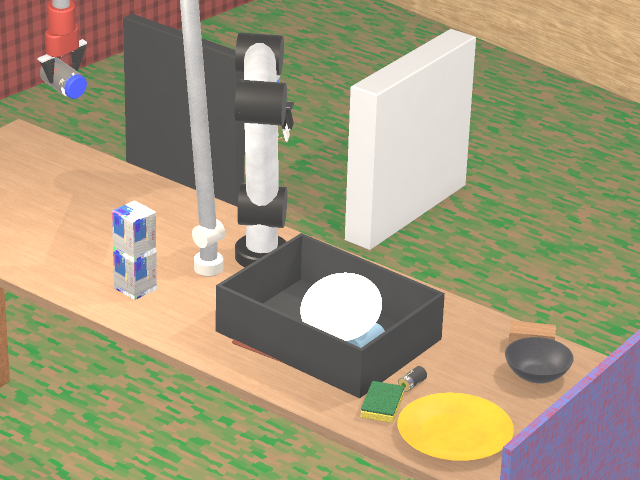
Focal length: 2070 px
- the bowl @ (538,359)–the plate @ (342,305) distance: 0.4 meters
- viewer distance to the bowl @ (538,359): 4.5 meters
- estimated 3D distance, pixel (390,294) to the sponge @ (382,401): 0.4 meters
